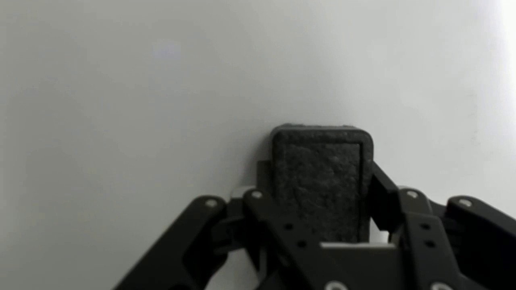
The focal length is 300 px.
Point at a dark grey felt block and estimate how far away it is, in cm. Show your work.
Location: (321, 158)
Edge pixels: (319, 235), (322, 126)
Span in the image = √((322 - 319)² + (235 - 126)²) = 109 px
Physical span ≈ 5.5 cm
Distance from the camera = focal length · physical span / span in the image = 300 · 5.5 / 109 = 15.1 cm
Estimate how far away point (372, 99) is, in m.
0.177
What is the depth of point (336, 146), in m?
0.146
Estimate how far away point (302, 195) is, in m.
0.148
